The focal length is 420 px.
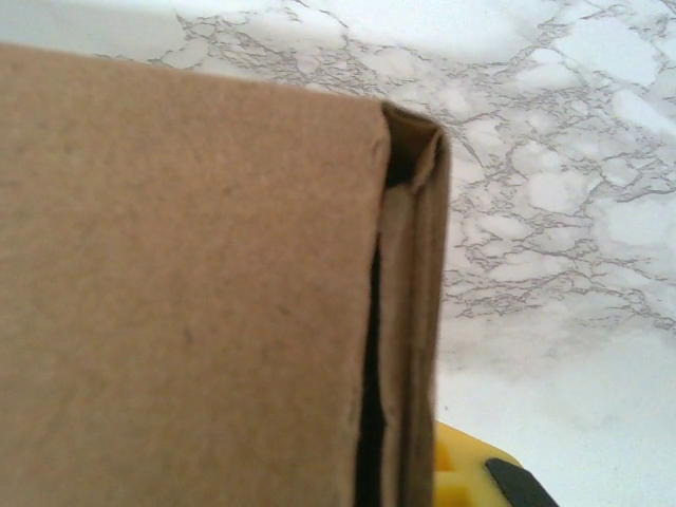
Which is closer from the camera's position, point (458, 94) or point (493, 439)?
point (493, 439)

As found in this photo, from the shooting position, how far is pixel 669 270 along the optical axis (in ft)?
0.661

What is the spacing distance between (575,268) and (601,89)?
0.108 m

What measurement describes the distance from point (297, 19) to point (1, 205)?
0.721ft

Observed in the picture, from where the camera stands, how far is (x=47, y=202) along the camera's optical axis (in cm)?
5.4

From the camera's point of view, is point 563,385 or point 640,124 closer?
point 563,385

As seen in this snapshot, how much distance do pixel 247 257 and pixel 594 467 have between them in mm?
193

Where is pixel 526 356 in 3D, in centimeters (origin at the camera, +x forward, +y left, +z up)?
(18.7, -8.5, -4.5)

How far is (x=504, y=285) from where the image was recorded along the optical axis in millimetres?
196

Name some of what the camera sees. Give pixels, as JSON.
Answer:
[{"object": "folded double side wall", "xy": [412, 317]}]

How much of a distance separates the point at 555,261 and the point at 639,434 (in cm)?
8.3

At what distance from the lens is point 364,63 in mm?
225

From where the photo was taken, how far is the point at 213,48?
224 mm

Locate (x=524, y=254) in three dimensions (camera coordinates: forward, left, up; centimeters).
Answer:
(20.0, -9.0, 0.1)

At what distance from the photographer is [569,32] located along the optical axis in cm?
23.8

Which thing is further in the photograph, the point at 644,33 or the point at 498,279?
the point at 644,33

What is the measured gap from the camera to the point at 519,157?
214 mm

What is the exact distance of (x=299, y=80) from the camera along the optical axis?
221 mm
